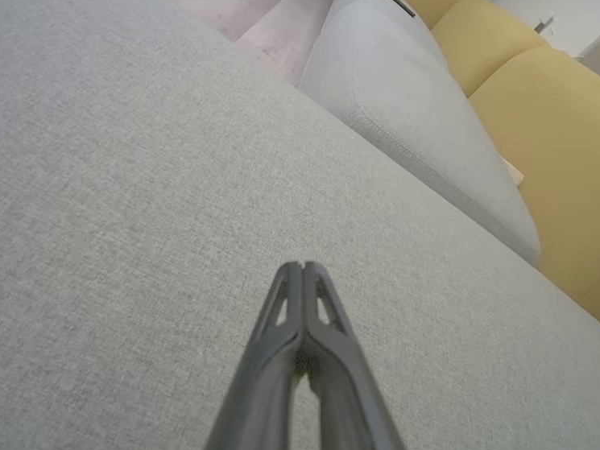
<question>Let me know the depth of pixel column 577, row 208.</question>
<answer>Roughly 34.1 inches from the viewpoint.</answer>
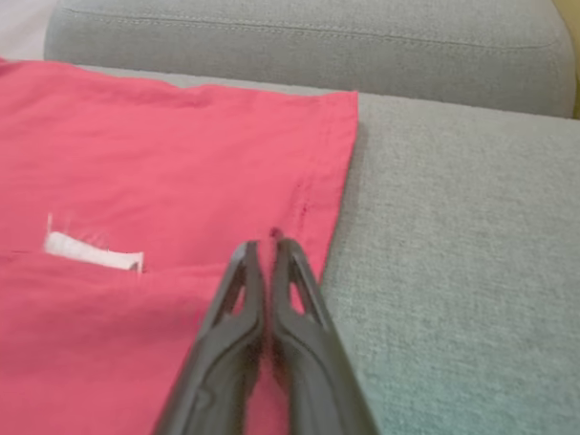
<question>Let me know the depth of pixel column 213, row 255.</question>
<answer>Roughly 5.9 inches from the viewpoint.</answer>
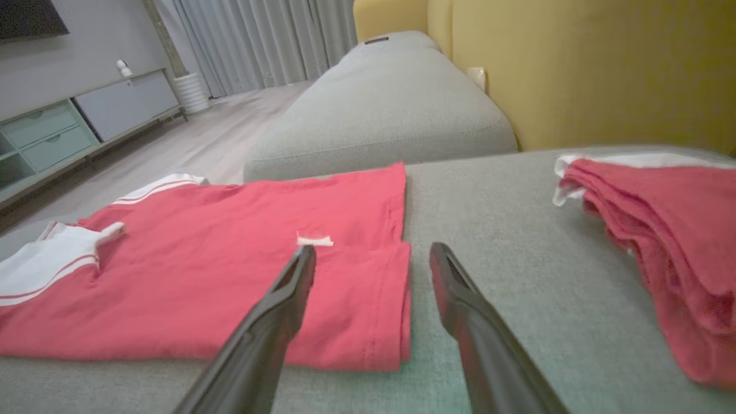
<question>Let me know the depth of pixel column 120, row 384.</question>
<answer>Roughly 6.2 inches from the viewpoint.</answer>
